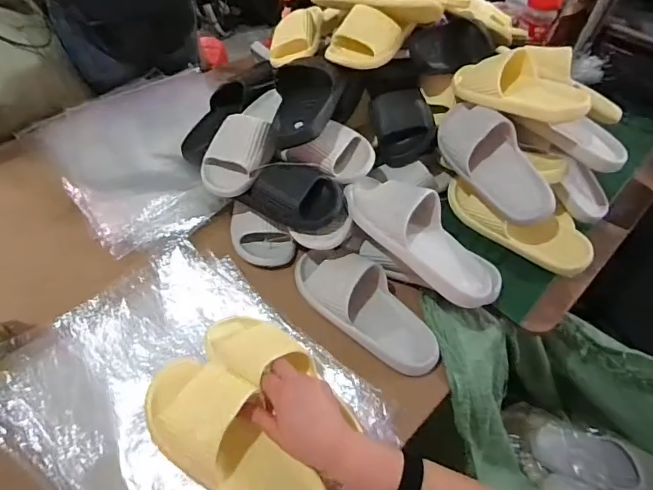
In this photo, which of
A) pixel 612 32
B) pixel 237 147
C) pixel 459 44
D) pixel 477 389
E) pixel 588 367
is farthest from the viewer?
pixel 612 32

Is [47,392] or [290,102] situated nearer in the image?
[47,392]

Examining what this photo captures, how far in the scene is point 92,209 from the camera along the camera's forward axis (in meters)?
0.74

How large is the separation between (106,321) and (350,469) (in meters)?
0.40

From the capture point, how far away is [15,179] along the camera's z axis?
0.82 meters

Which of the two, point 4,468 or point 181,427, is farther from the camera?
point 4,468

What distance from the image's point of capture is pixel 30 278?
706 mm

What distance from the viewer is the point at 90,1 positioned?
97.6cm

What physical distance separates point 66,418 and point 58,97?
736 mm

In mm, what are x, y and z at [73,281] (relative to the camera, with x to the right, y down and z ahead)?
(-419, 60, 723)

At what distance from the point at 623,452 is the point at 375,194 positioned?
713 millimetres

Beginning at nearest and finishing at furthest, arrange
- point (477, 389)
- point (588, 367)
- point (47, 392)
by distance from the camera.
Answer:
1. point (47, 392)
2. point (477, 389)
3. point (588, 367)

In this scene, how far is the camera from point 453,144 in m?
0.78

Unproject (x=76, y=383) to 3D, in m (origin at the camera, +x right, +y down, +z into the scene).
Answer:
(-0.322, 0.179, 0.561)

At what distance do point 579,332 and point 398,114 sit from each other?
537 millimetres

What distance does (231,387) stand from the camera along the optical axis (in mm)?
496

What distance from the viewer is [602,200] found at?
0.82 meters

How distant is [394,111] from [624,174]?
1.877ft

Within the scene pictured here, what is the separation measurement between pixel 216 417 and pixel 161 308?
23.8 centimetres

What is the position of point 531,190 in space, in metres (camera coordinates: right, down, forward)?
(0.339, -0.090, 0.721)

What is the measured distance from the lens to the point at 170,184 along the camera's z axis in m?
0.77

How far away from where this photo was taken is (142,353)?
1.999ft

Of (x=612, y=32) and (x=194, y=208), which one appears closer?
(x=194, y=208)
